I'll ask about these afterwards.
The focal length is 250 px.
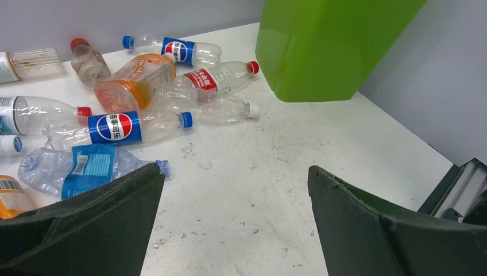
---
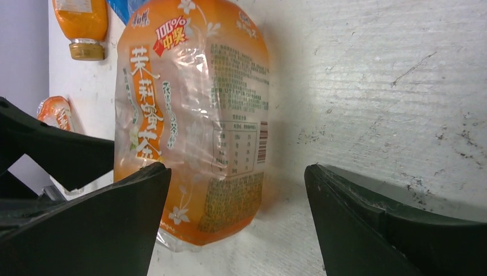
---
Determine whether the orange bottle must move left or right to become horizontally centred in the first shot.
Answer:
right
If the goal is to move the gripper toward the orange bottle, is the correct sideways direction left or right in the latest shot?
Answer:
left
